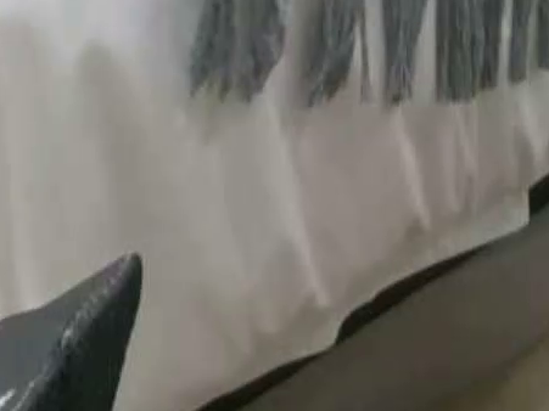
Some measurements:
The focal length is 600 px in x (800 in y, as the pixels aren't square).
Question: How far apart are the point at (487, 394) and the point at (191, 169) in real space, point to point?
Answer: About 0.698 m

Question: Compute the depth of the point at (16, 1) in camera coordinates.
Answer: About 0.196 m

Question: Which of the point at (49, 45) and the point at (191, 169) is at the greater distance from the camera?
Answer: The point at (191, 169)

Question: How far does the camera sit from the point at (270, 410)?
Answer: About 0.545 m

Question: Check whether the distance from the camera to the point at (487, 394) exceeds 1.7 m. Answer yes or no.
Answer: No

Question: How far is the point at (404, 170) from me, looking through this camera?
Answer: About 0.410 m

